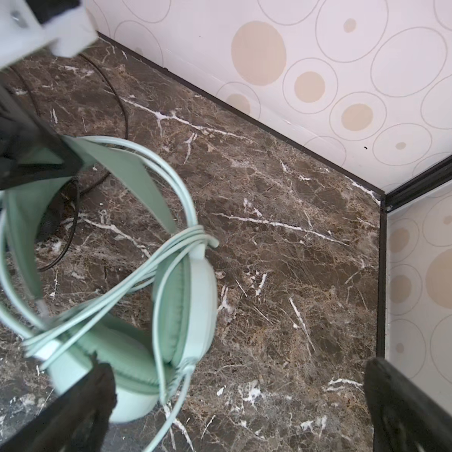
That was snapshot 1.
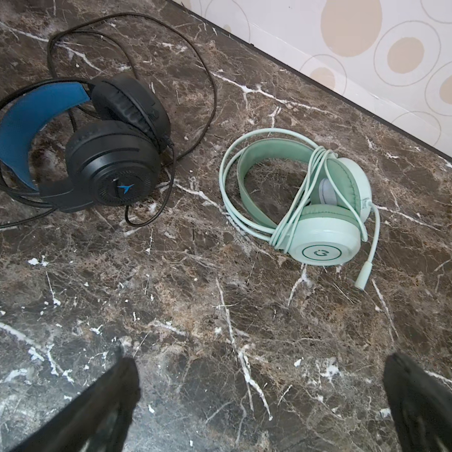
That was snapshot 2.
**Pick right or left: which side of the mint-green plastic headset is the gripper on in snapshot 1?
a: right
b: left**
a: right

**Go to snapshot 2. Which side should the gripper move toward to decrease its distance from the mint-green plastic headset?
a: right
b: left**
a: right

